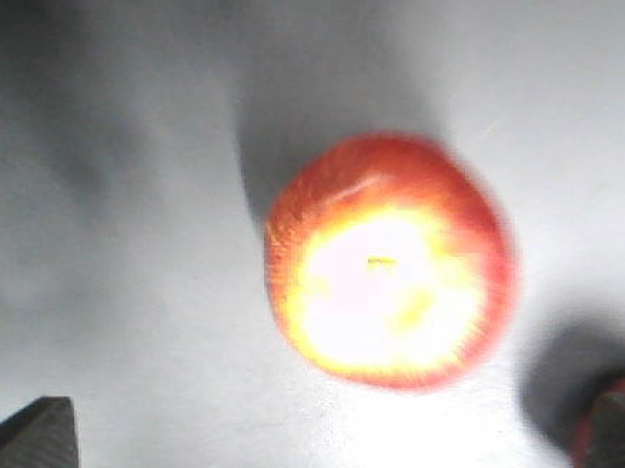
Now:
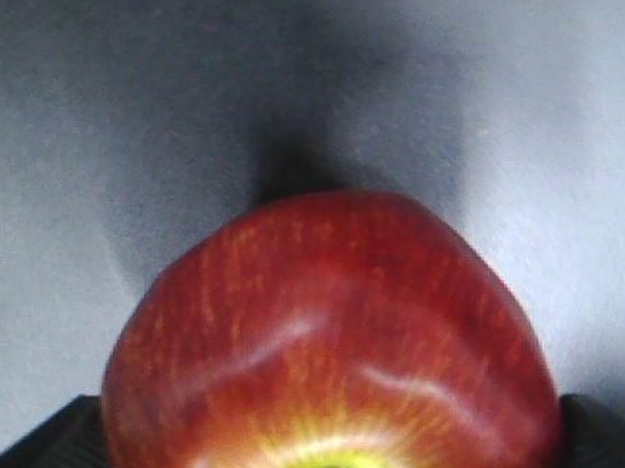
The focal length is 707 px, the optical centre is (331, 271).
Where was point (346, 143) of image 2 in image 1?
[387, 123]
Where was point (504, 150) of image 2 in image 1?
[485, 129]
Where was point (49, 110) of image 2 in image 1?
[208, 101]
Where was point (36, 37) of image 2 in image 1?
[205, 57]
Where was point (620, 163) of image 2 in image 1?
[558, 138]
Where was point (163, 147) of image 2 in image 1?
[274, 125]
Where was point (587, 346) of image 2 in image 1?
[544, 264]
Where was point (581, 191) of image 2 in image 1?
[535, 156]
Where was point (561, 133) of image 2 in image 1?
[520, 118]
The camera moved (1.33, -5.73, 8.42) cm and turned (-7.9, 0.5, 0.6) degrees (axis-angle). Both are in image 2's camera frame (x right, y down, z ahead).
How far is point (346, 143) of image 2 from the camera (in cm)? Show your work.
In image 1: (387, 123)
Lens distortion: small
Without the rotation = (387, 123) rotated by (7.9, -0.5, -0.6) degrees = (381, 17)
Parallax in y = 17 - 143 = -126 px
Pixels from centre = 17 - 271 = -254 px
Depth = (focal length * move down - pixels from centre * move ahead) / parallax = (707 * (-5.73) - (-254) * 8.42) / (-126) = (-4051.11 - (-2138.68)) / (-126) = -1912.43 / (-126) = 15.2 cm
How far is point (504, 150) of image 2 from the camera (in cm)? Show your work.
In image 1: (485, 129)
Lens distortion: small
Without the rotation = (485, 129) rotated by (7.9, -0.5, -0.6) degrees = (482, 23)
Parallax in y = 23 - 150 = -127 px
Pixels from centre = 23 - 271 = -248 px
Depth = (focal length * move down - pixels from centre * move ahead) / parallax = (707 * (-5.73) - (-248) * 8.42) / (-127) = (-4051.11 - (-2088.16)) / (-127) = -1962.95 / (-127) = 15.5 cm
